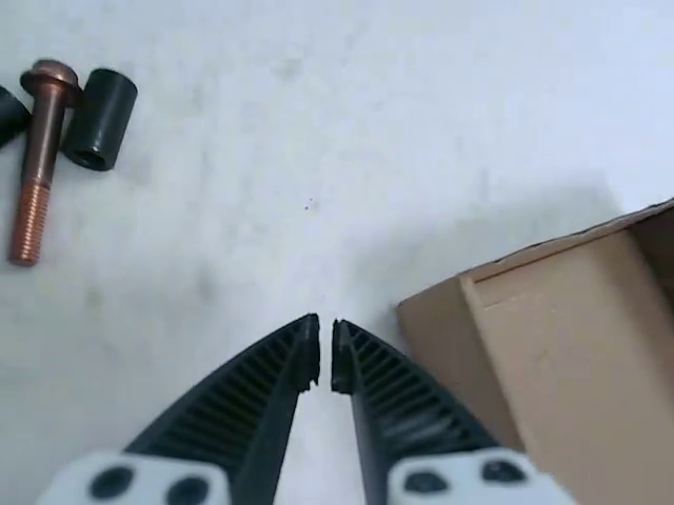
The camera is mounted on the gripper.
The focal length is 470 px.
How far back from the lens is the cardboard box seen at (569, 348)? It's 21.1 cm away.
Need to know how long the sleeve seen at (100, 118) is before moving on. It measures roughly 3.7 cm.
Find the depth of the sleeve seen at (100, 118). Estimated at 16.7 cm.
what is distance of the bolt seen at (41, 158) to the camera It's about 16.0 cm away.
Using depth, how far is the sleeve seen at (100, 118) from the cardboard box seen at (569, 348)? ~21.0 cm
